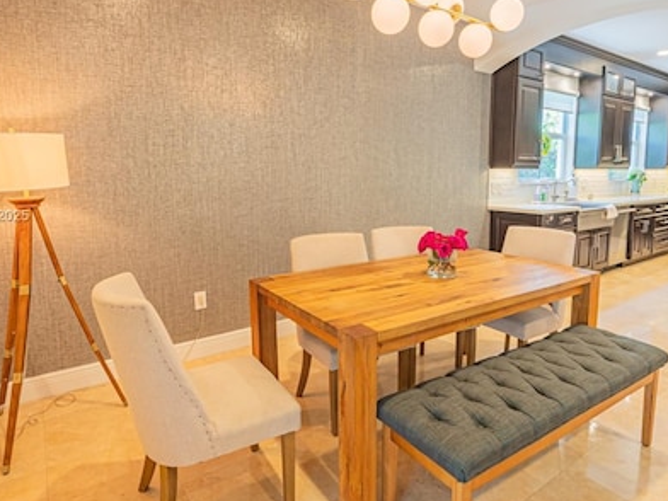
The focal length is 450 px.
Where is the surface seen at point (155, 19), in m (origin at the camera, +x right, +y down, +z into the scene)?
(-1.03, -1.35, 2.56)

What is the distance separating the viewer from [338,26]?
3.24 m

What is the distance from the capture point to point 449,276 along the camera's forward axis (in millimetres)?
2152

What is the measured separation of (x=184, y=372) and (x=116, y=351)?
8.2 inches

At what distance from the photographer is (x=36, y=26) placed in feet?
7.47

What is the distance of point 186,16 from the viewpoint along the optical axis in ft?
8.69

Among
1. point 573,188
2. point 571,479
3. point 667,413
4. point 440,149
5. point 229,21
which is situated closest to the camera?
point 571,479

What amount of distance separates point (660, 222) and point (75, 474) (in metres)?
6.87

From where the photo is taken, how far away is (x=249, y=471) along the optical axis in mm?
2025

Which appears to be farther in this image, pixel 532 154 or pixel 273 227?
pixel 532 154

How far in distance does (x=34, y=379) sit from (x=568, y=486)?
8.85 feet

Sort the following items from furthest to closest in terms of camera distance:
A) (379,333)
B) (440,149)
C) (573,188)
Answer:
(573,188) > (440,149) > (379,333)

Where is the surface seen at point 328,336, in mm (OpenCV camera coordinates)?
(-17, 306, 1656)

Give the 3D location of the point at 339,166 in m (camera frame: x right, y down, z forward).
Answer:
(0.05, -0.67, 3.42)

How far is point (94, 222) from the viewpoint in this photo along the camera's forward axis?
102 inches

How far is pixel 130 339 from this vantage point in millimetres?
1334

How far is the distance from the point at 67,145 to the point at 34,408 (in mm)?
1410

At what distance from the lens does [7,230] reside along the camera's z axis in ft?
7.85

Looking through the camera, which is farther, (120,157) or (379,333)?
(120,157)

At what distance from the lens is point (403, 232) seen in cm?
286

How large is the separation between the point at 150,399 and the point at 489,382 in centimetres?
117

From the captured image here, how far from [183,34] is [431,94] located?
2184 mm
